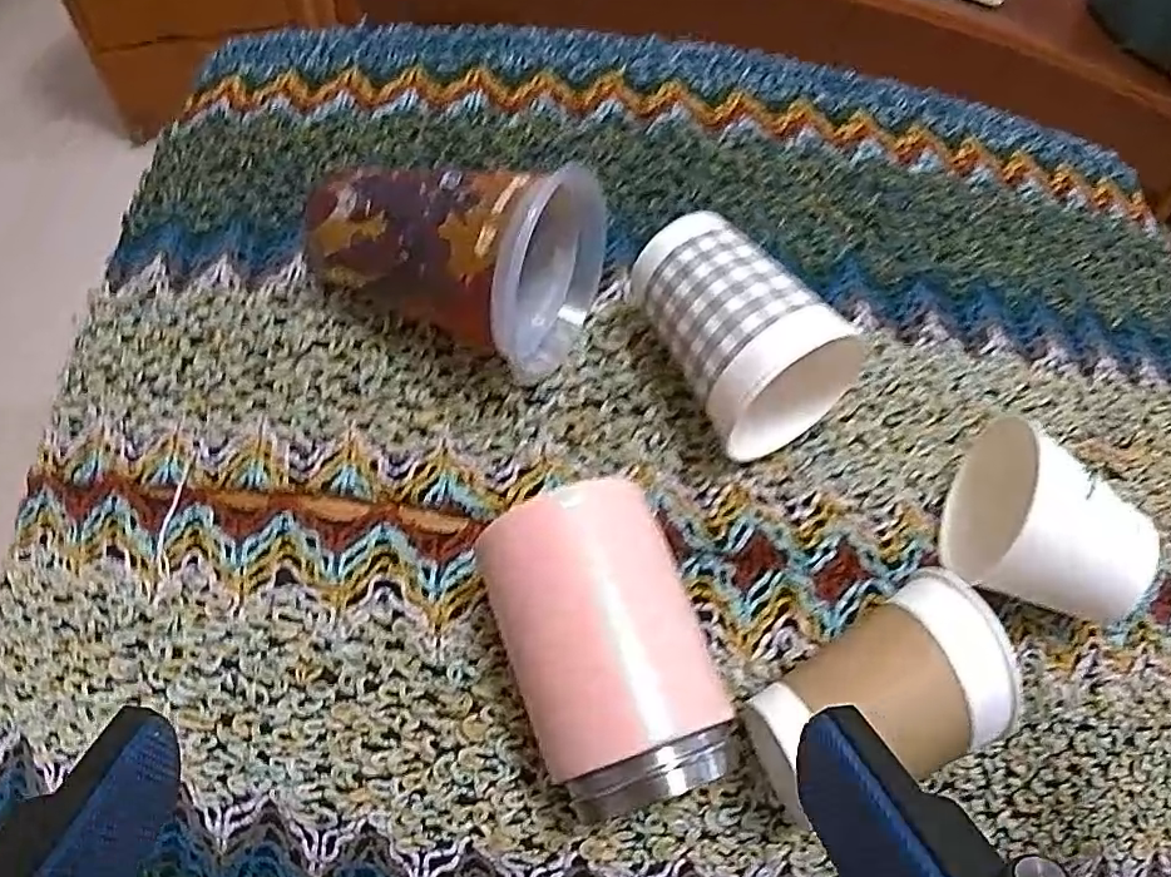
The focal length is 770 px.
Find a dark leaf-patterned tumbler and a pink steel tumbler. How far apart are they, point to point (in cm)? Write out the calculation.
Dark leaf-patterned tumbler: at (454, 258), depth ≈ 27.0 cm
Pink steel tumbler: at (602, 644), depth ≈ 22.1 cm
Offset across the image ≈ 13.7 cm
Depth offset = 27.0 - 22.1 = 4.9 cm
Total distance = √(offset across the image² + depth offset²) = √(13.7² + 4.9²) = 14.5 cm
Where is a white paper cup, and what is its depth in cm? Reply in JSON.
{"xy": [1048, 525], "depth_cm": 22.5}
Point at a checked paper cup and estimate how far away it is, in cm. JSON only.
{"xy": [739, 323], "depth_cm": 25.7}
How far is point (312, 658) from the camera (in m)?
0.284
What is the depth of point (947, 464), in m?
0.296
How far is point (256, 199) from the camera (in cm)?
36.9
